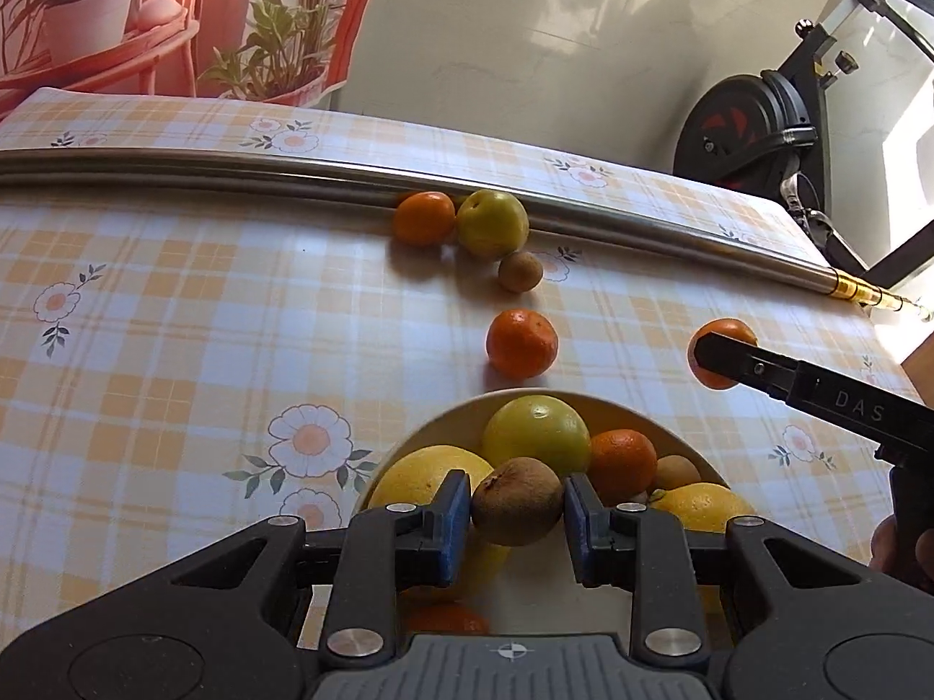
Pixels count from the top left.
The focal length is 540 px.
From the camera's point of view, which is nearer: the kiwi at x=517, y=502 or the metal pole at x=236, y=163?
kiwi
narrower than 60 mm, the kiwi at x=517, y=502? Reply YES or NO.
YES
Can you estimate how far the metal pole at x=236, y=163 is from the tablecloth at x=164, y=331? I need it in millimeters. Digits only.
131
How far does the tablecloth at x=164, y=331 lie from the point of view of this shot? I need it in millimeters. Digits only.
238
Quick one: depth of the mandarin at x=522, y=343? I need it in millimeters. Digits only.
279
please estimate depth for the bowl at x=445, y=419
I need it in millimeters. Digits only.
231
